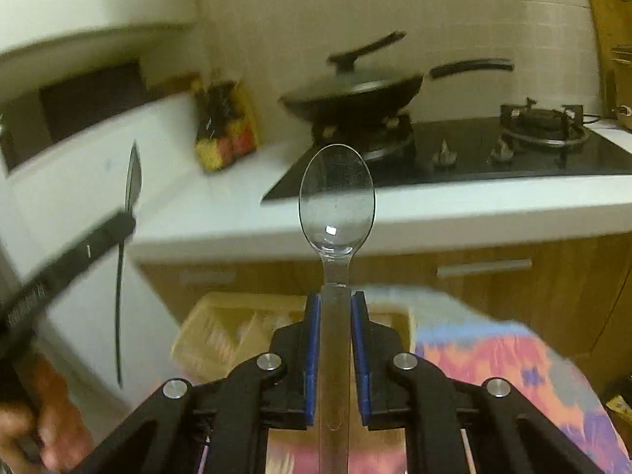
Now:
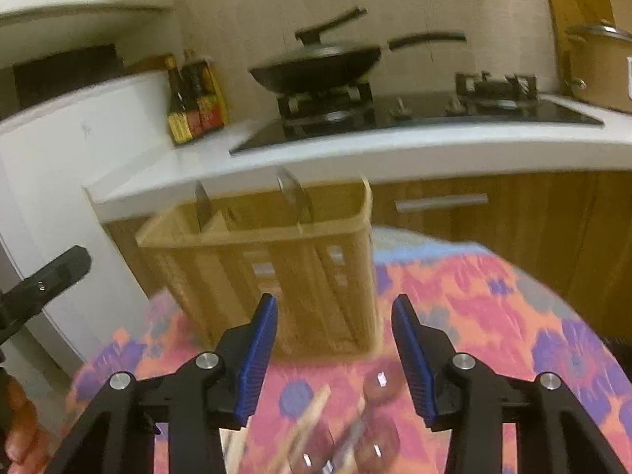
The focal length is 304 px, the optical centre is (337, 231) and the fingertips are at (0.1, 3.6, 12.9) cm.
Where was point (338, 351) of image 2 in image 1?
[370, 442]
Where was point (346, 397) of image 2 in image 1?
out of view
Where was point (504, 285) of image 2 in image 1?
[536, 373]
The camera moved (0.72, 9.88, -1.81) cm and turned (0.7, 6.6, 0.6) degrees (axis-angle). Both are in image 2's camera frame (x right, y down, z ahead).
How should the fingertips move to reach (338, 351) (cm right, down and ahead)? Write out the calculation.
Match in image 1: (370, 442)
Lens distortion: too large to triangulate
Depth by eye ≈ 25.2 cm
Right of the camera ≈ 0.1 cm
Down from the camera ≈ 10.6 cm
From the fingertips = (right, down, depth) − fingertips = (0.1, 10.6, 25.2) − (0.1, 3.6, 12.9) = (0.0, 7.0, 12.3) cm
Between the fingers? no
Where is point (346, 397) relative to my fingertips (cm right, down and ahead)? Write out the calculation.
Match in image 1: out of view, so can't triangulate
Depth by eye ≈ 22.7 cm
Right of the camera ≈ 0.8 cm
Down from the camera ≈ 14.0 cm
From the fingertips = (right, down, depth) − fingertips = (0.8, 14.0, 22.7) − (0.1, 3.6, 12.9) = (0.7, 10.4, 9.8) cm
Between the fingers? no
